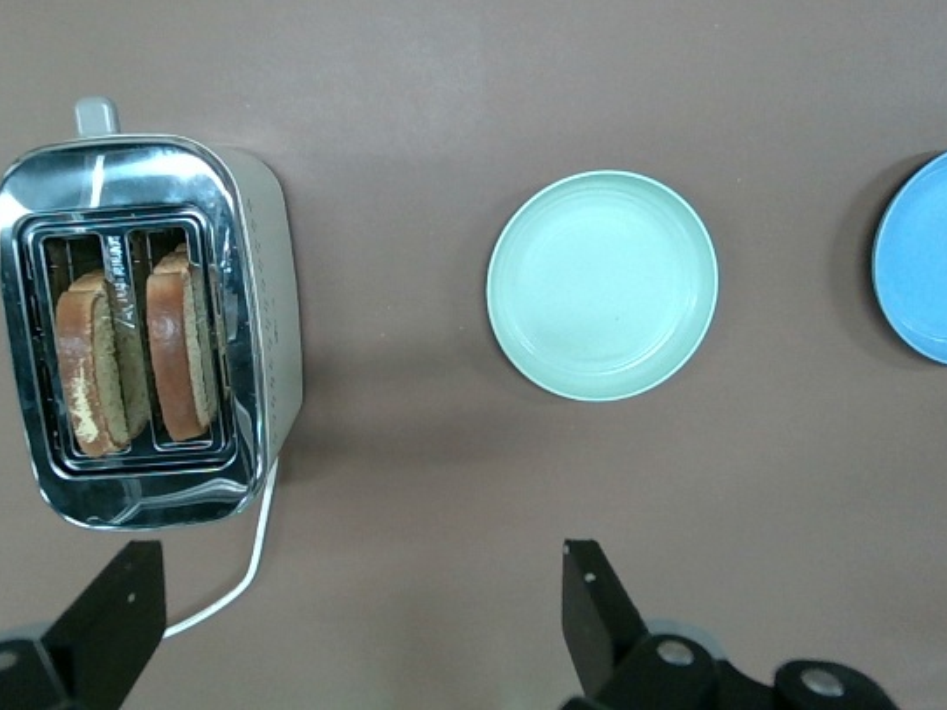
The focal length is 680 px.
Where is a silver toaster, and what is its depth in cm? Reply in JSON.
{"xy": [107, 201], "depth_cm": 40.1}
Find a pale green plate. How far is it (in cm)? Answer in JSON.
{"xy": [603, 268], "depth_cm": 59.1}
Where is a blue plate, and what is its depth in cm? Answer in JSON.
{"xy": [918, 247], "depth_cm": 58.9}
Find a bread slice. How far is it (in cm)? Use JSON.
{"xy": [177, 326], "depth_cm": 37.5}
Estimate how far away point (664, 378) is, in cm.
59.1
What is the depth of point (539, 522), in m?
0.631
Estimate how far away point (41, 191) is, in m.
0.400
